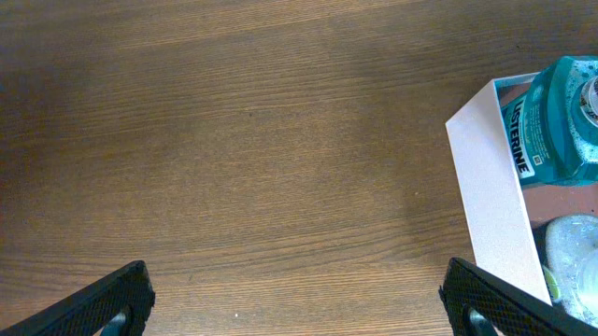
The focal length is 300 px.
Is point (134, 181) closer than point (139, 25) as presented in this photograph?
Yes

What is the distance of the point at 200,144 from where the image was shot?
33.5cm

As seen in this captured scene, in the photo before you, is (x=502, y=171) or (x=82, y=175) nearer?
(x=502, y=171)

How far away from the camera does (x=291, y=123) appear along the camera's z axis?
1.076 ft

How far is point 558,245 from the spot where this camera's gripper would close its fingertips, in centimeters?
18.5

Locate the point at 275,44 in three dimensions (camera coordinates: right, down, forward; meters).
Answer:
(-0.028, -0.144, 0.351)

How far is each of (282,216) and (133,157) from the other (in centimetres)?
18.5

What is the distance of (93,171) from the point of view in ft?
1.128

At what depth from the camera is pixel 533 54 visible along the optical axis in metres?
0.314

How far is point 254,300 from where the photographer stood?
0.969 feet

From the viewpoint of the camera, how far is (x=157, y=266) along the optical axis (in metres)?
0.313

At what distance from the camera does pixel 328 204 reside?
306mm

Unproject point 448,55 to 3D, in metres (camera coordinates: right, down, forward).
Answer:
(0.160, -0.122, 0.325)

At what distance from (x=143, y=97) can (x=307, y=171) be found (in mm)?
216

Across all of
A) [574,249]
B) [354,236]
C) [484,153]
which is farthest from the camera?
[354,236]

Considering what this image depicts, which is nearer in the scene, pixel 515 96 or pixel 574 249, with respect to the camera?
pixel 574 249

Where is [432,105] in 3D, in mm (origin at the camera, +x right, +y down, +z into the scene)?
(138, -67, 315)

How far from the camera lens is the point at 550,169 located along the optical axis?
18.1 cm

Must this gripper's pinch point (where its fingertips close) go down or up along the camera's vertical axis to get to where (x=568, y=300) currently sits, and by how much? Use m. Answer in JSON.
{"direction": "down", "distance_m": 0.046}

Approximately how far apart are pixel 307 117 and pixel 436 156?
138mm

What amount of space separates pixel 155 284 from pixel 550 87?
0.366 metres

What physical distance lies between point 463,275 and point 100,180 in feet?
1.225

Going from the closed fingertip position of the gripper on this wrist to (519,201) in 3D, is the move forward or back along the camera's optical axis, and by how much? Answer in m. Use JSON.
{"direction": "forward", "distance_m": 0.106}

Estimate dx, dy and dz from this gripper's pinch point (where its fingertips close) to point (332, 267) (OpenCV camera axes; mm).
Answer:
(32, 62, 198)

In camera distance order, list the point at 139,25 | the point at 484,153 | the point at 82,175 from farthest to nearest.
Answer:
1. the point at 139,25
2. the point at 82,175
3. the point at 484,153

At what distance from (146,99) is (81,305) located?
1.106ft

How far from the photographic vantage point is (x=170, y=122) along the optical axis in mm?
345
